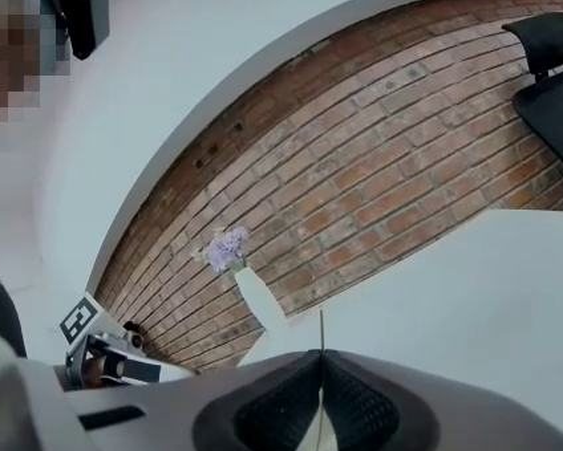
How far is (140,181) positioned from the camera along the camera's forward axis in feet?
2.30

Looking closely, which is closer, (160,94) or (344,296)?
(344,296)

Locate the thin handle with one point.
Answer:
(321, 329)

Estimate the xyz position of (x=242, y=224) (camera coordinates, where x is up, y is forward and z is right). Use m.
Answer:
(0.003, 0.695, -0.134)

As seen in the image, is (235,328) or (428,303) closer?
(428,303)

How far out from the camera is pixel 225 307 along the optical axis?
75.3 cm

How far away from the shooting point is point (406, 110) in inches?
18.79

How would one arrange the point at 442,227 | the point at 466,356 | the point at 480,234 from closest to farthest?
the point at 466,356 < the point at 480,234 < the point at 442,227

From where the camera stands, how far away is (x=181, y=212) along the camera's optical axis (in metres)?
0.80

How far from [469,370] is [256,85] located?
868 millimetres

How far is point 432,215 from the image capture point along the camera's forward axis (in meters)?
0.47

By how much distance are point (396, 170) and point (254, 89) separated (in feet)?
1.77

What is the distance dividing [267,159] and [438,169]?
0.51 meters

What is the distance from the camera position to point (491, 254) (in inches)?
9.46

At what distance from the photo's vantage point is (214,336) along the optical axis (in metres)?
0.80

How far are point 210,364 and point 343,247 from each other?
853mm

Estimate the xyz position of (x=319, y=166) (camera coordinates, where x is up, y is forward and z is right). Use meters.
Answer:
(0.177, 0.583, 0.108)

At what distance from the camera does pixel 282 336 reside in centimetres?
52.2
